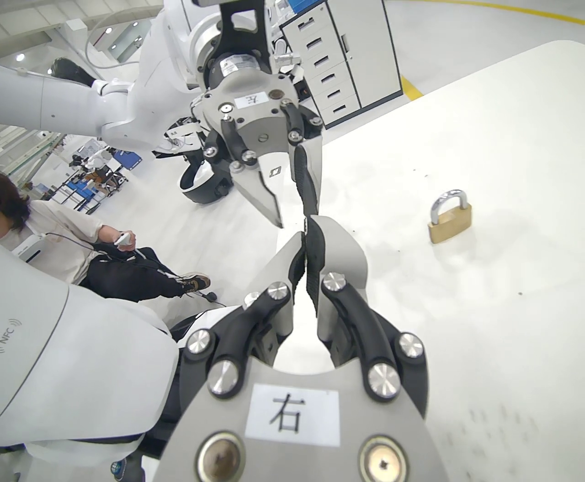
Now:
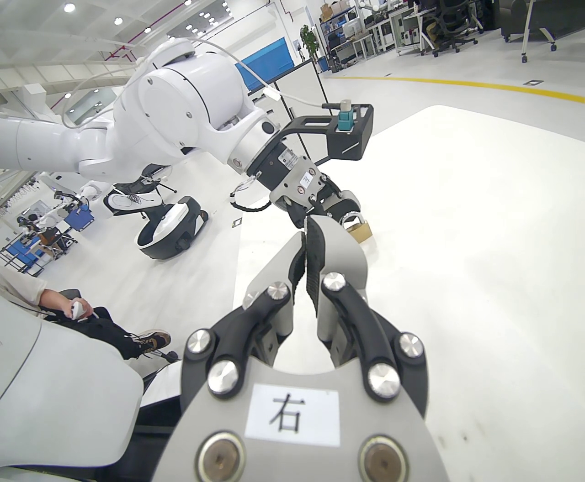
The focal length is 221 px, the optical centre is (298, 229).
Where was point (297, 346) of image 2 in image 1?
hidden
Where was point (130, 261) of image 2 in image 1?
[175, 202]
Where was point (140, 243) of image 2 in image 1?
[182, 186]
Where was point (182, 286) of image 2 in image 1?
[221, 231]
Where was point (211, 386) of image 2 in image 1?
on the gripper
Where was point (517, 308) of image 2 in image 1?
out of view
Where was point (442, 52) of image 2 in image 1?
out of view
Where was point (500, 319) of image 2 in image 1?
out of view
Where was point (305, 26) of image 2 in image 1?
out of view
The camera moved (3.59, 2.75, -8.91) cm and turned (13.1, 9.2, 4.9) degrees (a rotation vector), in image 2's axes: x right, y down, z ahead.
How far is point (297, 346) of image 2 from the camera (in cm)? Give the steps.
In image 1: hidden, so can't triangulate
Depth by eye ≈ 26.9 cm
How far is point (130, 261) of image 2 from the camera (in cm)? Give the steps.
In image 1: (175, 202)
Lens distortion: too large to triangulate
Depth by eye ≈ 263.4 cm
